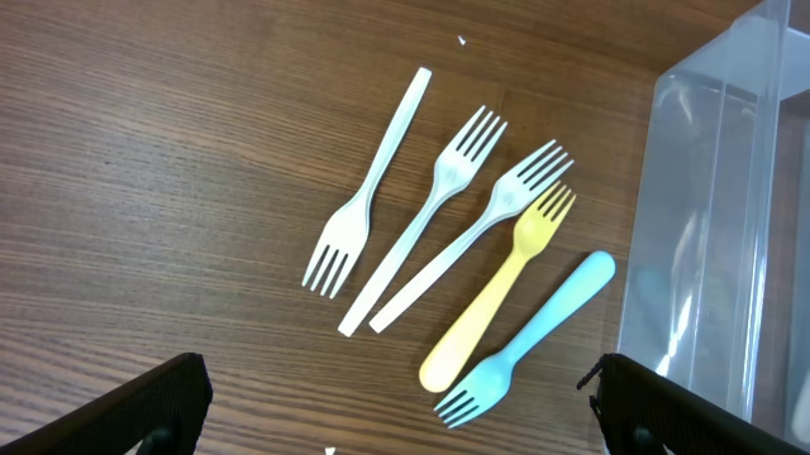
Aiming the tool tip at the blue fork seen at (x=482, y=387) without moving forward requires 5 cm right and 12 cm down.
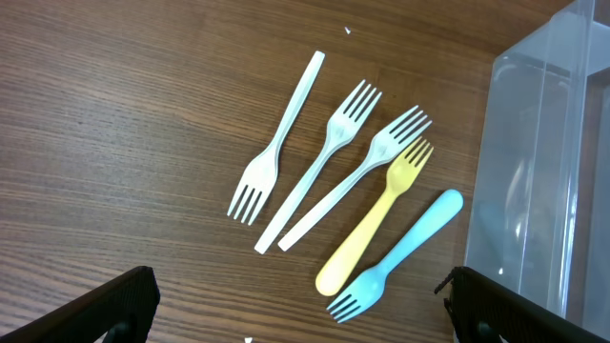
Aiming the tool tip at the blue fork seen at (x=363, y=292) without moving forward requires 5 cm right and 12 cm down.
